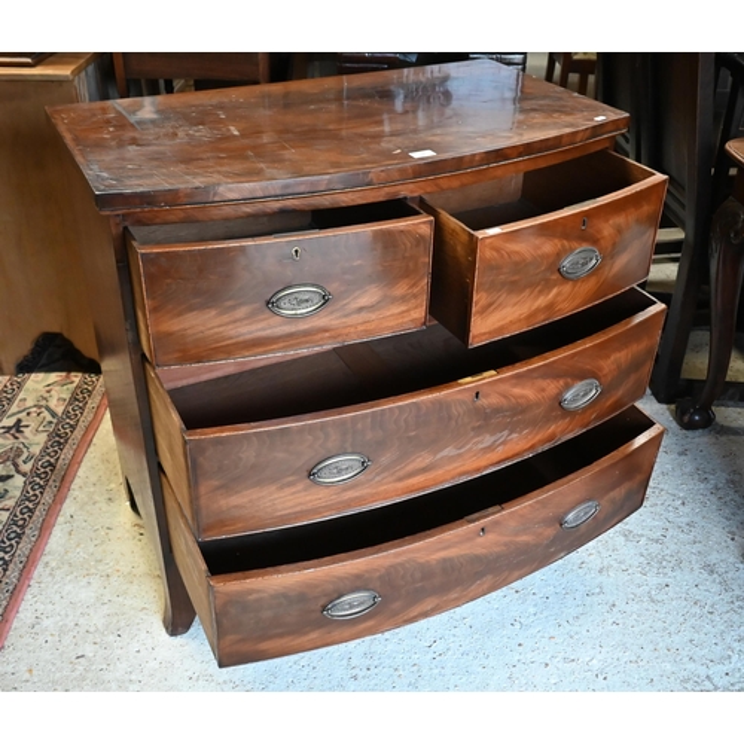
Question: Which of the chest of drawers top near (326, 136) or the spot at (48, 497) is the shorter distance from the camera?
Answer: chest of drawers top near (326, 136)

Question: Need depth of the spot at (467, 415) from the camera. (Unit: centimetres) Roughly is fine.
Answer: 235

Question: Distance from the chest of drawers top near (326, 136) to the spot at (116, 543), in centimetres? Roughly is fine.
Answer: 110

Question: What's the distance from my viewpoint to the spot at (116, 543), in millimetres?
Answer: 2915

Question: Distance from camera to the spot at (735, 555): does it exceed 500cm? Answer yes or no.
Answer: No.

